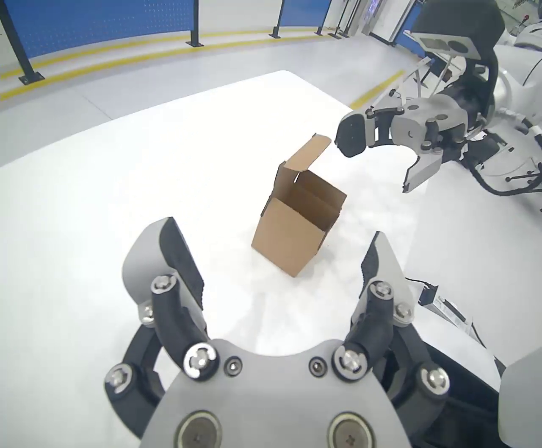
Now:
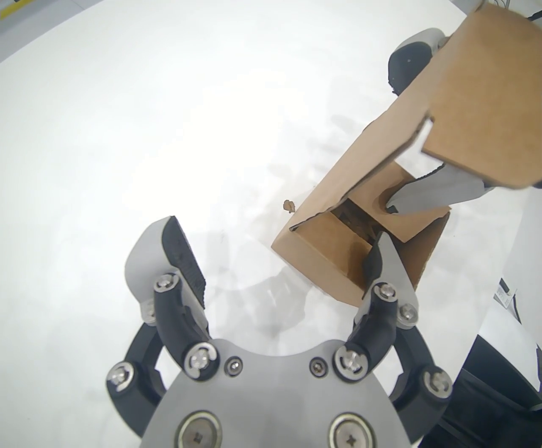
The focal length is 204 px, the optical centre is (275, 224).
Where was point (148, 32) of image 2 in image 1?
[175, 133]
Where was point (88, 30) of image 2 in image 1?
[136, 128]
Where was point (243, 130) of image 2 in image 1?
[232, 186]
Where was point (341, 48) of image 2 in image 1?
[286, 144]
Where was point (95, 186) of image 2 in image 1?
[143, 212]
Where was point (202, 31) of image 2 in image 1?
[207, 134]
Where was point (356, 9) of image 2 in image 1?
[295, 122]
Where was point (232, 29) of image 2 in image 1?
[224, 134]
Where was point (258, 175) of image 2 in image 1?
[242, 209]
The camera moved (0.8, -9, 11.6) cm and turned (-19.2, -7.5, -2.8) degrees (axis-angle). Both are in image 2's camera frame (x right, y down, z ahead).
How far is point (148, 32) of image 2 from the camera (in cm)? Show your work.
In image 1: (175, 133)
Lens distortion: too large to triangulate
Depth by eye ≈ 21.2 cm
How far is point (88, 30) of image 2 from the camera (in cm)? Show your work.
In image 1: (136, 128)
Lens distortion: too large to triangulate
Depth by eye ≈ 20.1 cm
